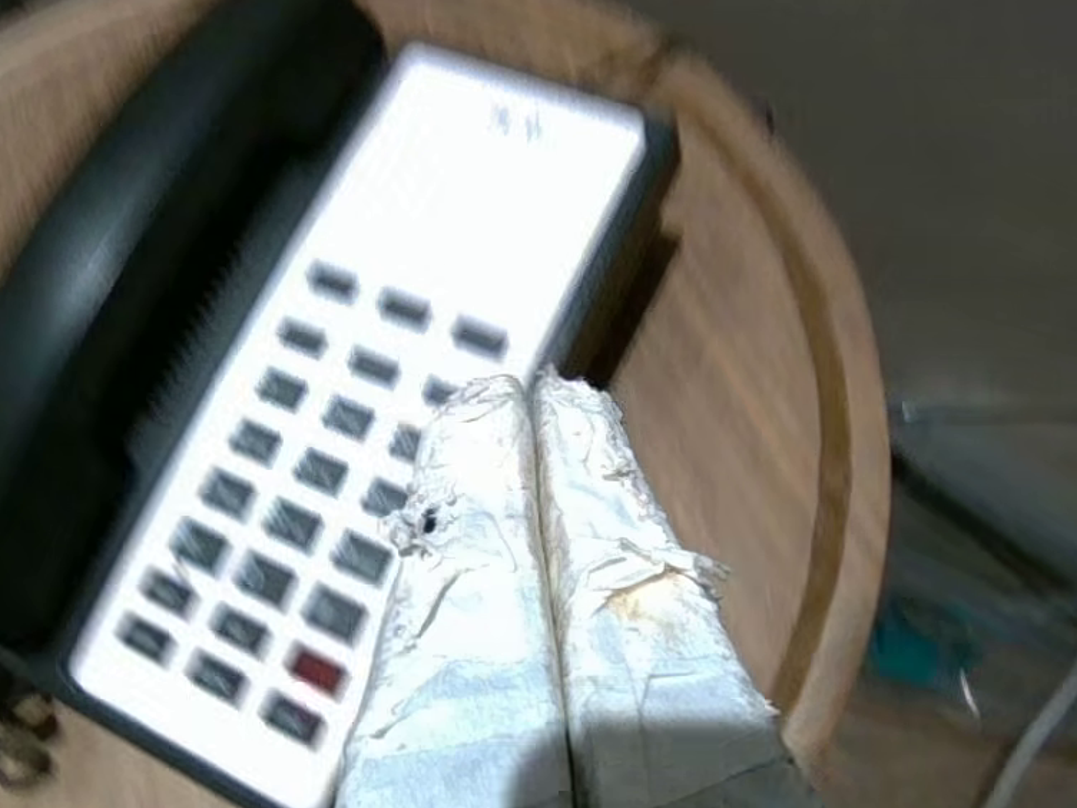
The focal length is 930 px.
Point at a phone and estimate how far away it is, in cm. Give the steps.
Location: (345, 231)
Opposite edges: (77, 709), (446, 50)
Size in the image = sqrt((446 - 77)**2 + (709 - 50)**2) = 755 px
Real size ~ 20.1 cm
Depth = focal length * real size / size in the image = 930 * 20.1 / 755 = 24.8 cm
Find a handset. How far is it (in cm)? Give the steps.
Location: (20, 474)
Opposite edges: (29, 236), (220, 349)
Size in the image = sqrt((220 - 29)**2 + (349 - 236)**2) = 222 px
Real size ~ 5.4 cm
Depth = focal length * real size / size in the image = 930 * 5.4 / 222 = 22.6 cm
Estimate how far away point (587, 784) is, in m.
0.072
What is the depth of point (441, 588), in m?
0.085
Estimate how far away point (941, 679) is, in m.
0.685
